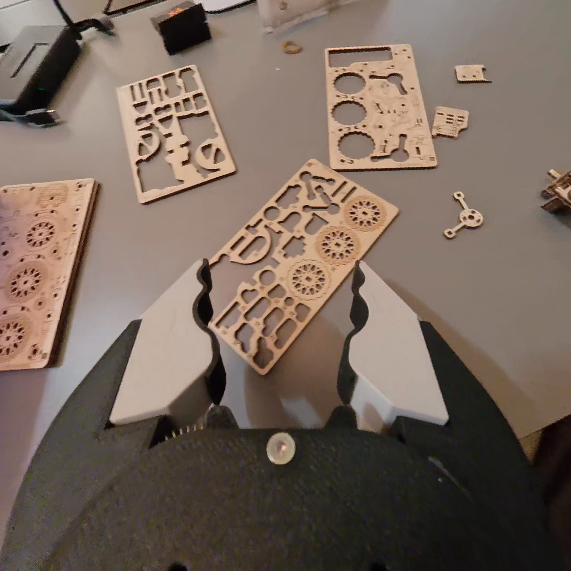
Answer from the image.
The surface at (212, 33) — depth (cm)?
Maybe 29.1cm.
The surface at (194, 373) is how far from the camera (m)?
I'd say 0.069m.
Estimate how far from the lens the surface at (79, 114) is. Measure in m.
About 0.259m from the camera.
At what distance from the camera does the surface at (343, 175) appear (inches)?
It's 8.3in away.
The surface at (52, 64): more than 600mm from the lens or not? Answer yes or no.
No
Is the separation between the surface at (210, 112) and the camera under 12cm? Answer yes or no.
No
